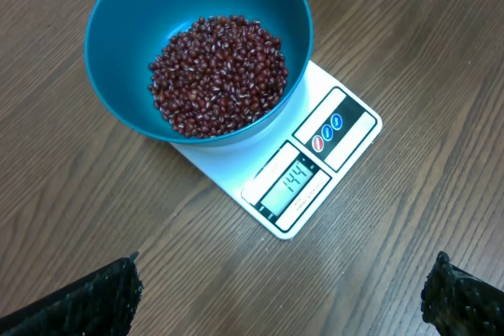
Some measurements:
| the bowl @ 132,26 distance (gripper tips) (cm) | 25.8 |
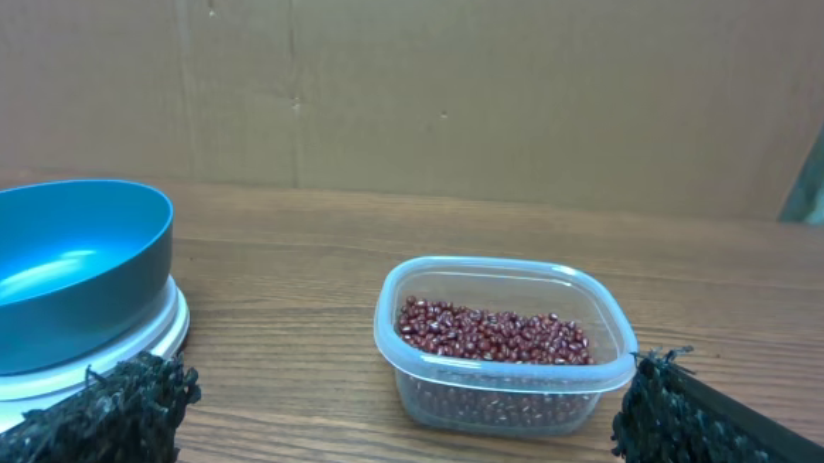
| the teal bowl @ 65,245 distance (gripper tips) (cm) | 38.6 |
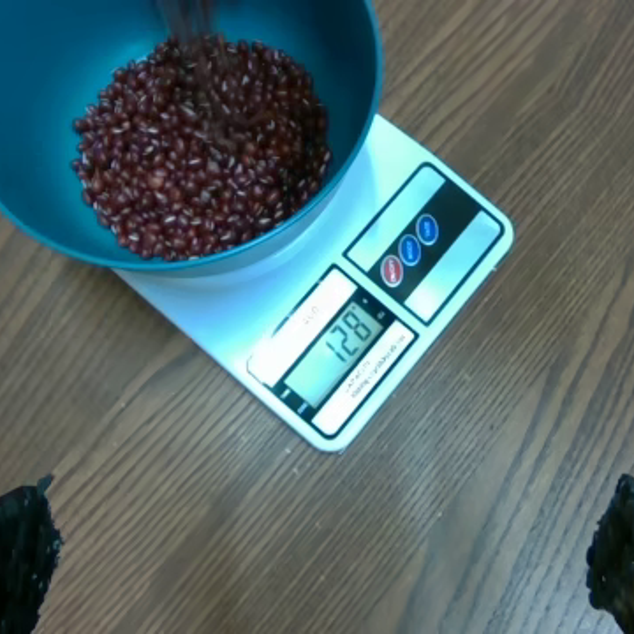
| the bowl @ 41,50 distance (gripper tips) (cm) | 25.9 |
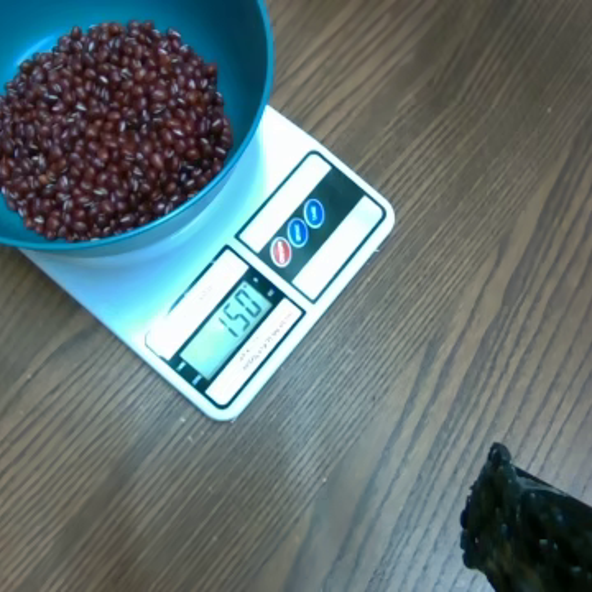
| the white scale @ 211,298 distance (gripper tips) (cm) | 18.8 |
